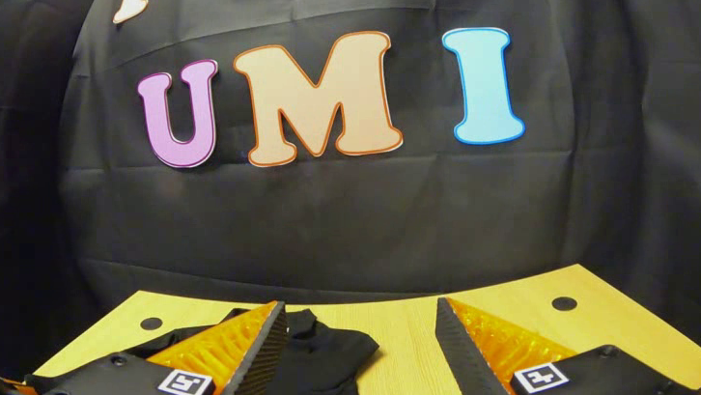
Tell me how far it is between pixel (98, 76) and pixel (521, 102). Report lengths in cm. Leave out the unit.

120.8

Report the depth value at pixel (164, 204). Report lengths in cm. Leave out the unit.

75.3

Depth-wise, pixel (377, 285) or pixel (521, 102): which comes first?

pixel (521, 102)

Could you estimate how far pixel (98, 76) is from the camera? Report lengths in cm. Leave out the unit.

69.6

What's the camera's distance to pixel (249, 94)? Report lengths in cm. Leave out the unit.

67.7

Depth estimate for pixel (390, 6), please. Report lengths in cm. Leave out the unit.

60.2

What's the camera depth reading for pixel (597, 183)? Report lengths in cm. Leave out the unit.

62.9

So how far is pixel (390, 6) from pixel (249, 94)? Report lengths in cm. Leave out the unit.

40.1

